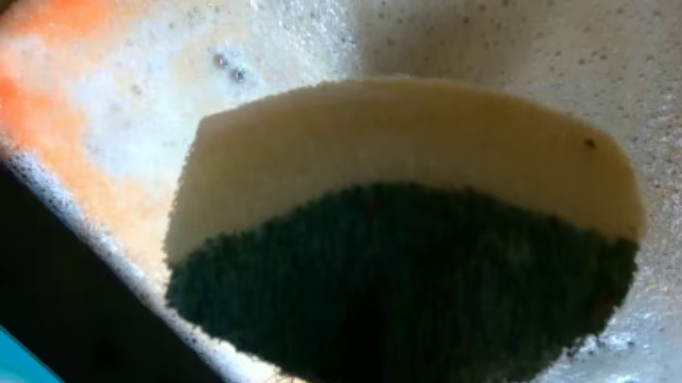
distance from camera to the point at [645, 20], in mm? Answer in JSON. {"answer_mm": 104}
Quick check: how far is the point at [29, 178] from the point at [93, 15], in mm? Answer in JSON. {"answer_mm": 54}
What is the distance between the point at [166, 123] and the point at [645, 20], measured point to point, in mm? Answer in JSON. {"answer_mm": 108}
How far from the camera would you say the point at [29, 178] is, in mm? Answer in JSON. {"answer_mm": 164}
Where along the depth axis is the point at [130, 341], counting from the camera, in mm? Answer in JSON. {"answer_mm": 186}
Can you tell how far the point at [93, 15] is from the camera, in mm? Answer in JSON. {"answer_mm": 135}
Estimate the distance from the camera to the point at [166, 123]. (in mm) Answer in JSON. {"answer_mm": 144}
